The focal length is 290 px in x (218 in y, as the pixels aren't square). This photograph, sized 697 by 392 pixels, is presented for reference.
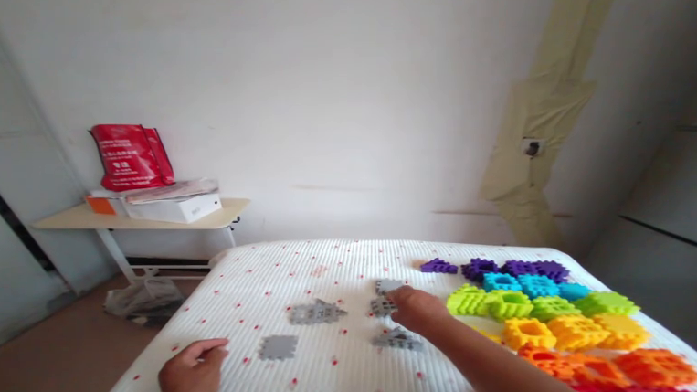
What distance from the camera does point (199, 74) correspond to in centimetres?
149.7

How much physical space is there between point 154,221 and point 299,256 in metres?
0.834

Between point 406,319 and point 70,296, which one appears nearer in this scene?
point 406,319

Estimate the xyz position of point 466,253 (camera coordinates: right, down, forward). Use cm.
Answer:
(28.9, 18.9, 68.7)

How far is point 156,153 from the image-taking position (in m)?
1.315

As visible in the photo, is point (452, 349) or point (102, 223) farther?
point (102, 223)

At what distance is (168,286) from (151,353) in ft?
3.268

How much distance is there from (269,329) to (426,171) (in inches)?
47.74

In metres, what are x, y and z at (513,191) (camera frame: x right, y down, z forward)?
(0.723, -0.018, 1.315)

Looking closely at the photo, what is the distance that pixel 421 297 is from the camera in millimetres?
384

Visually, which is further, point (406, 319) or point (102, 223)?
point (102, 223)

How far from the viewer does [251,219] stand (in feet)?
4.936

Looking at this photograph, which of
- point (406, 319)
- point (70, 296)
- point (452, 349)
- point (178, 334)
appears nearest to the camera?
point (452, 349)

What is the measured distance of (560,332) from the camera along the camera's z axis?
15.09 inches

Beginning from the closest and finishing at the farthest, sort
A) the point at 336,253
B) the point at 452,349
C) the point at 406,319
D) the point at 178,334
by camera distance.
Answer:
1. the point at 452,349
2. the point at 406,319
3. the point at 178,334
4. the point at 336,253

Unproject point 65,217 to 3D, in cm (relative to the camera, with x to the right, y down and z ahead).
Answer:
(-128.6, 12.8, 126.8)

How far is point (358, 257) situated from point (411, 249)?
14.1 centimetres

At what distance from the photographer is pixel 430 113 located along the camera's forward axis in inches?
55.11

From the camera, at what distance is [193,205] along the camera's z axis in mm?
1122

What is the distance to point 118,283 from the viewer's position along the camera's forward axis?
1619 mm

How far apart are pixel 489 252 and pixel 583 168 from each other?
0.802 metres

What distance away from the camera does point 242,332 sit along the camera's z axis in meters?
0.414

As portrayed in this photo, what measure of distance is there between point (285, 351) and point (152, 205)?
103.8cm
